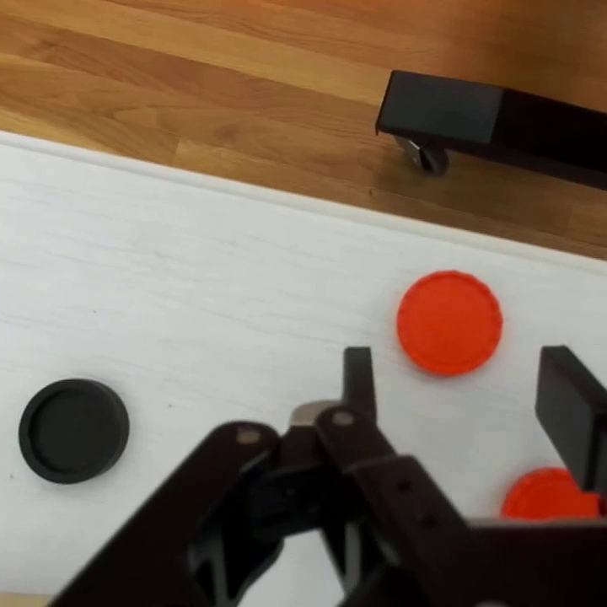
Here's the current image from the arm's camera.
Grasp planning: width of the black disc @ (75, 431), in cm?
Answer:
3 centimetres
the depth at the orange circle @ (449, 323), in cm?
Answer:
19 centimetres
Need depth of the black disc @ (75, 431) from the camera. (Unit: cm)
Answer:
19 centimetres
